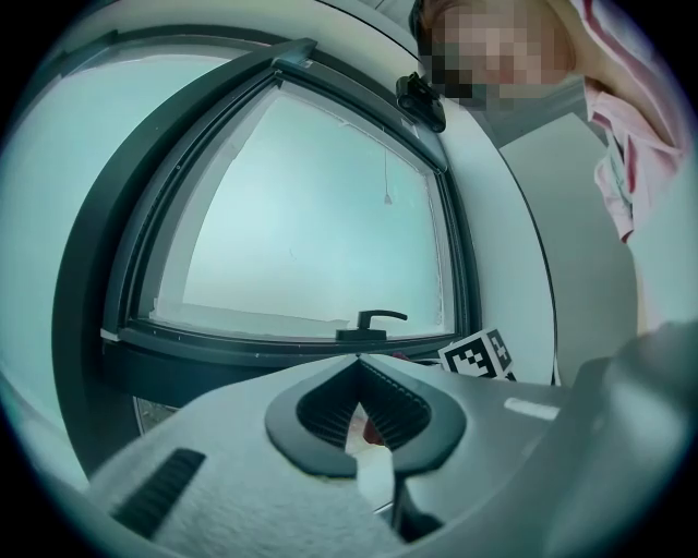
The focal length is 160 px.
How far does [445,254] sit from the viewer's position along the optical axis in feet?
1.956

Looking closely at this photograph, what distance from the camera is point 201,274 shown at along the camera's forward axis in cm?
22.0

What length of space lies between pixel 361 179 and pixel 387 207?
121mm

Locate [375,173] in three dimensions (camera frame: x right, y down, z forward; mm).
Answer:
(77, -351, 501)

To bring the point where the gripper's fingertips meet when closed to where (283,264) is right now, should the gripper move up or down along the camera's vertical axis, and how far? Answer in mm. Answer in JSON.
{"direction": "up", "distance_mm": 79}

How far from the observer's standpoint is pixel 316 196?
14.41 inches

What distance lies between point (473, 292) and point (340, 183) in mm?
577

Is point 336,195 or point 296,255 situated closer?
point 296,255

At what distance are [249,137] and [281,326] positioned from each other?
1.473ft

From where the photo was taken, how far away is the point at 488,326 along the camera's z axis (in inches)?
19.27

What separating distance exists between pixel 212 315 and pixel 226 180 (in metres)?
0.266

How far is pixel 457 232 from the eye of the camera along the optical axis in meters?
0.583

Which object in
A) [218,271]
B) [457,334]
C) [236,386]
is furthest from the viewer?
[457,334]

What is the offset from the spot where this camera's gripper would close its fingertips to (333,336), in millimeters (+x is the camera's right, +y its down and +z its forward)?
(-48, 66, 214)

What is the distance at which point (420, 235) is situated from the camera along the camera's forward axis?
57.3cm

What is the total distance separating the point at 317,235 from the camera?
351 mm

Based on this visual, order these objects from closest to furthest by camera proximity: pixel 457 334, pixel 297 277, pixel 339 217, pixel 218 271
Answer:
pixel 218 271
pixel 297 277
pixel 339 217
pixel 457 334

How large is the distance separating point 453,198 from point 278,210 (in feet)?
2.334

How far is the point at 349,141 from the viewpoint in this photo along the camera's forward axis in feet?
1.537

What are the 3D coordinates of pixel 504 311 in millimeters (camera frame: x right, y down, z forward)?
(538, 120, 458)

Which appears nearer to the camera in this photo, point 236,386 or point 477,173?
point 236,386

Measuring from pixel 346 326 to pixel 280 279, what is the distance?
0.166 metres

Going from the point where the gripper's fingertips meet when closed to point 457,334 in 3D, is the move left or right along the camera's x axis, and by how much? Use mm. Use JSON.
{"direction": "right", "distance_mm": 352}

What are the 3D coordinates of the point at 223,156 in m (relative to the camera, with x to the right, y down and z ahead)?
(-0.283, -0.264, 0.254)

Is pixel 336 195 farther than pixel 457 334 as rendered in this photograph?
No

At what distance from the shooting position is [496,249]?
508mm

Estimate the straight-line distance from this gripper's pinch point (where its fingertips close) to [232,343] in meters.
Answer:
0.184
